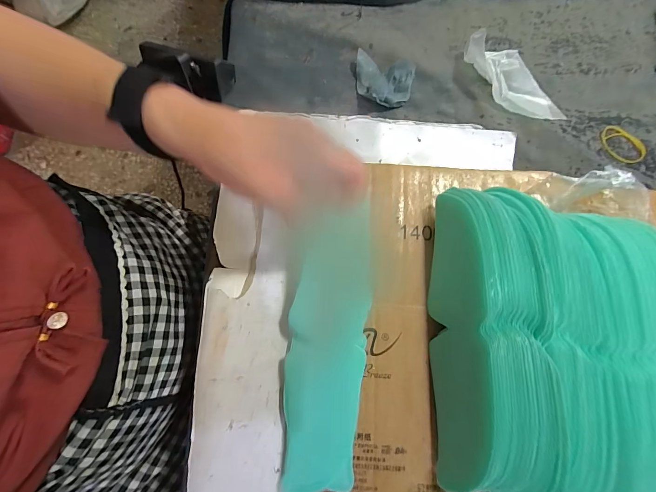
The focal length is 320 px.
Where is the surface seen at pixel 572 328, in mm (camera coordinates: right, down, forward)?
(184, 62, 242)

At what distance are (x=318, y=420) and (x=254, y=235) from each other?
6.91 inches

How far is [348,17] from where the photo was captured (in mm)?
366

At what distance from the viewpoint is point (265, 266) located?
1.008ft

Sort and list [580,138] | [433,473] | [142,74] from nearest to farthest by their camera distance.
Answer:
[142,74], [433,473], [580,138]

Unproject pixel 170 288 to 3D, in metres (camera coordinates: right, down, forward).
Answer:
(-0.167, 0.045, 0.341)

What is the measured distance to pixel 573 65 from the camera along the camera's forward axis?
1.197ft

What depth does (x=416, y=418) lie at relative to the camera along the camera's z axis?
0.273 m

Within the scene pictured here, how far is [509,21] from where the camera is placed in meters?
0.374

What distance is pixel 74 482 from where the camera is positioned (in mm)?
281

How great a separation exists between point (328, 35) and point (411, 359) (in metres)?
0.355

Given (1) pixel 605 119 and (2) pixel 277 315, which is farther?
(1) pixel 605 119

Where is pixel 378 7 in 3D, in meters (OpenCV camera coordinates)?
(0.059, -0.276, 0.371)

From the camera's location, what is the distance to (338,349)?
0.284 metres

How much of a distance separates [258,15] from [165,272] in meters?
0.307

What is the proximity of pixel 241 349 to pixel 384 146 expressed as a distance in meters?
0.245

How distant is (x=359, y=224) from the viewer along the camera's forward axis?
292 millimetres

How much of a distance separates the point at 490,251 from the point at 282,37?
319 millimetres

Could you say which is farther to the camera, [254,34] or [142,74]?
[254,34]

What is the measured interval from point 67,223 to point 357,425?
287 millimetres

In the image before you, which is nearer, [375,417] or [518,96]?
[375,417]

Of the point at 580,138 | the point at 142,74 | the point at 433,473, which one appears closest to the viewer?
the point at 142,74

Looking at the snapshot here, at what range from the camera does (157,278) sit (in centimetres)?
32.7
